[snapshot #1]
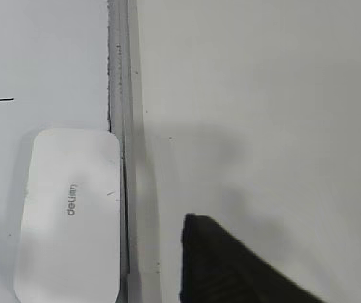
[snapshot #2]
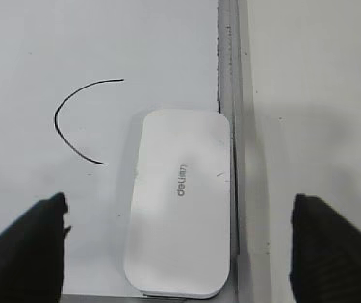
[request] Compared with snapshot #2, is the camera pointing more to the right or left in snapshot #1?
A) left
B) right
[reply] B) right
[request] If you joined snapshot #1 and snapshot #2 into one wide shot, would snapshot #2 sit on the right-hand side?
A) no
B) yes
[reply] A) no
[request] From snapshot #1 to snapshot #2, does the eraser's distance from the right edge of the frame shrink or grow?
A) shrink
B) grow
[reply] A) shrink
